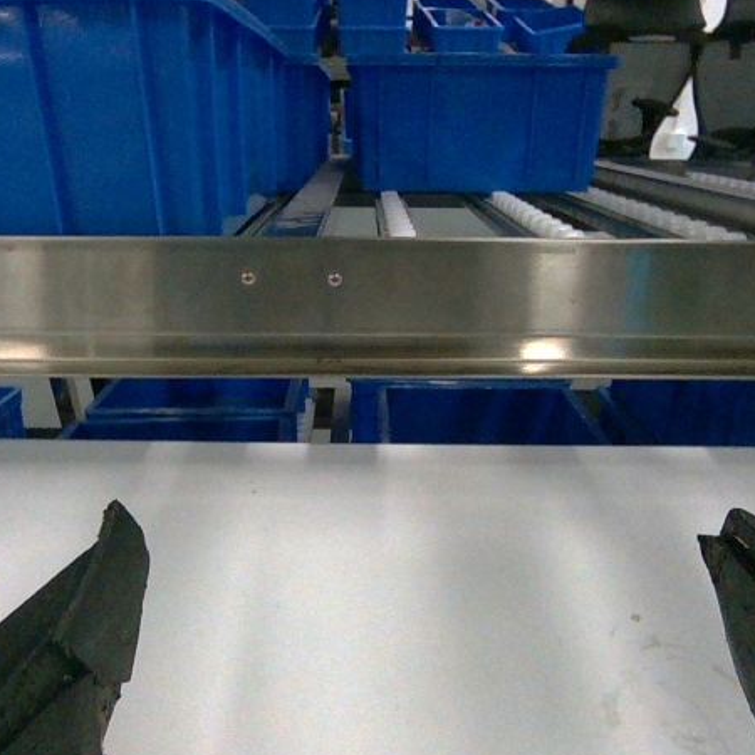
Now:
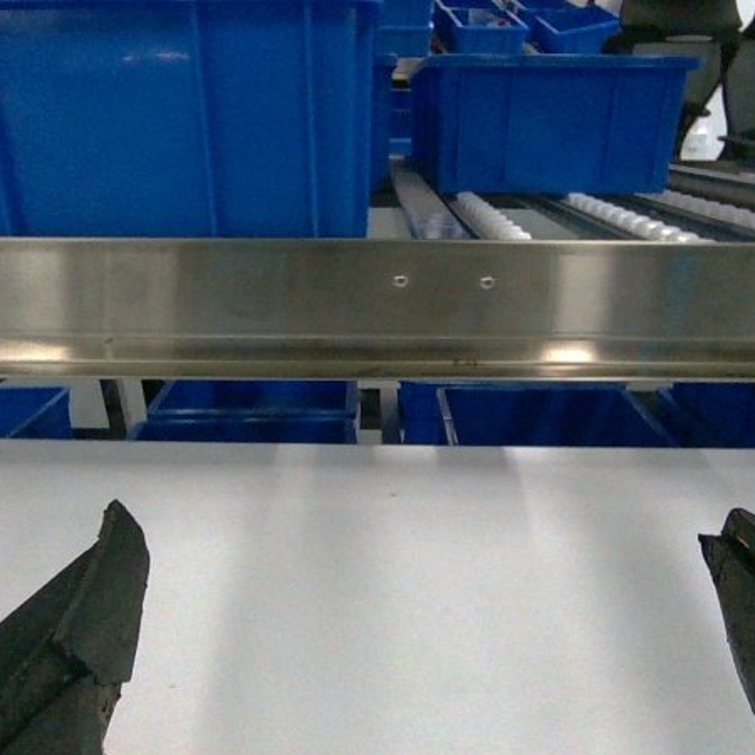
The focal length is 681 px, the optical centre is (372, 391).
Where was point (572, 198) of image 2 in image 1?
[495, 197]
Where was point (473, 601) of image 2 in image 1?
[312, 596]
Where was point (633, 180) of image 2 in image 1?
[556, 178]
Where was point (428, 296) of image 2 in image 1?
[277, 293]
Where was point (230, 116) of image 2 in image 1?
[70, 115]
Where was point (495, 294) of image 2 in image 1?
[344, 291]
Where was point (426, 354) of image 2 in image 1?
[282, 351]
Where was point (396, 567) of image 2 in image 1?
[243, 563]
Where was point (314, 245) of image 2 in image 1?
[157, 243]
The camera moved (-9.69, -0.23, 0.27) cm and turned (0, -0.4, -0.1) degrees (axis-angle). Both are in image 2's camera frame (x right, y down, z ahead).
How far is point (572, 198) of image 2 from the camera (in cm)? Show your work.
Same point in image 1: (495, 197)
Lens distortion: small
Without the rotation = (495, 197) rotated by (0, 0.4, 0.1) degrees = (500, 197)
Parallax in x = 500 - 572 = -72 px
Pixels from centre = 500 - 372 = 128 px
Depth = (focal length * move right - pixels from centre * move ahead) / parallax = (681 * (-9.69) - 128 * 0.27) / (-72) = (-6598.89 - 34.56) / (-72) = -6633.45 / (-72) = 92.1 cm
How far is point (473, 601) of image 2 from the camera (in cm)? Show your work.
Same point in image 1: (312, 596)
Lens distortion: small
Without the rotation = (312, 596) rotated by (0, 0.4, 0.1) degrees = (316, 596)
Parallax in x = 316 - 473 = -157 px
Pixels from centre = 316 - 372 = -56 px
Depth = (focal length * move right - pixels from centre * move ahead) / parallax = (681 * (-9.69) - (-56) * 0.27) / (-157) = (-6598.89 - (-15.12)) / (-157) = -6583.77 / (-157) = 41.9 cm
